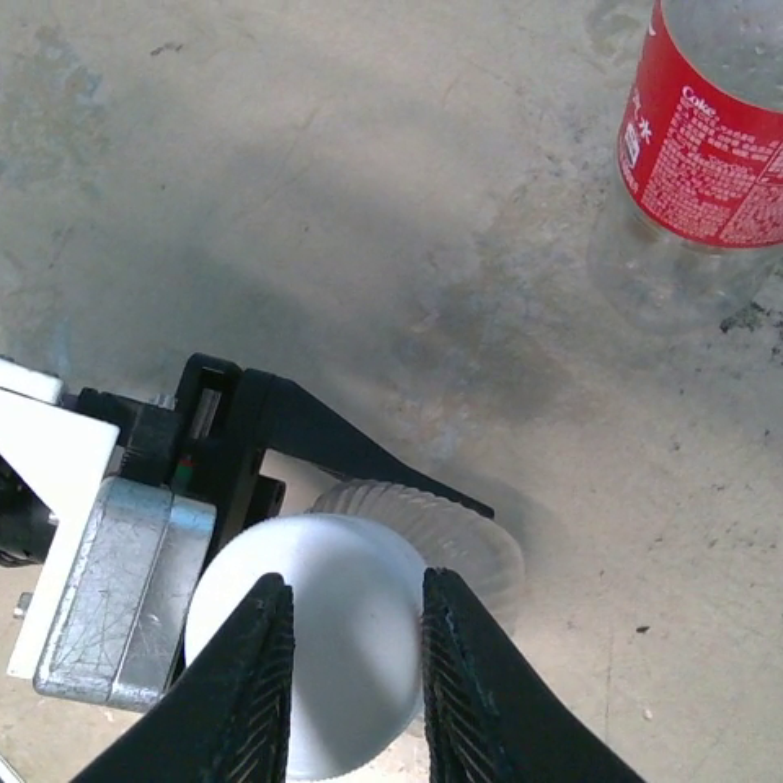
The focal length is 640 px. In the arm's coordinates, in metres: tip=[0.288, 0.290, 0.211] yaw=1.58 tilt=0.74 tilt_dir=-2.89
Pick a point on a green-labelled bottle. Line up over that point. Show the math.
Green-labelled bottle: pixel (439, 530)
Where the gripper would land: (362, 604)
Gap right in the image: about 0.004 m
Gap up in the image: about 0.012 m
Image right, in the arm's axes = (cos(yaw), sin(yaw)) = (cos(1.58), sin(1.58)) = (-0.009, 1.000)
Image up, in the arm's axes = (-sin(yaw), cos(yaw)) = (-1.000, -0.009)
Move = gap right * image right + gap up * image up = 0.004 * (-0.009, 1.000) + 0.012 * (-1.000, -0.009) = (-0.012, 0.004) m
New position = tip + move = (0.288, 0.290) + (-0.012, 0.004) = (0.276, 0.294) m
Length of the move = sqrt((-0.012)^2 + 0.004^2) = 0.013 m
Lined up to begin with (within 0.02 m)? 0.013 < 0.02, so yes
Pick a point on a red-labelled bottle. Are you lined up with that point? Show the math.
Red-labelled bottle: pixel (741, 131)
Where the gripper would land: (362, 604)
Gap right in the image: about 0.079 m
Gap up in the image: about 0.098 m
Image right, in the arm's axes = (cos(yaw), sin(yaw)) = (cos(1.58), sin(1.58)) = (-0.009, 1.000)
Image up, in the arm's axes = (-sin(yaw), cos(yaw)) = (-1.000, -0.009)
Move = gap right * image right + gap up * image up = 0.079 * (-0.009, 1.000) + 0.098 * (-1.000, -0.009) = (-0.099, 0.078) m
New position = tip + move = (0.288, 0.290) + (-0.099, 0.078) = (0.189, 0.368) m
Length of the move = sqrt((-0.099)^2 + 0.078^2) = 0.126 m
Lined up (within 0.02 m)? 0.126 >= 0.02, so no
